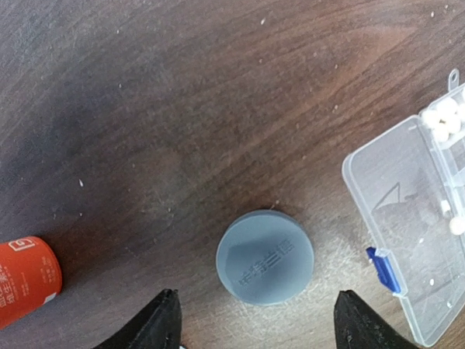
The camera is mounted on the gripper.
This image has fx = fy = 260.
Question: Reading the image from its right edge, does the orange bottle at (39, 273) come later than the grey cap at (265, 257)?
Answer: yes

Question: If you number the objects in this photo along a horizontal line so that the grey cap at (265, 257) gets a larger number than the orange bottle at (39, 273), do you start counting from the left or right?
Answer: left

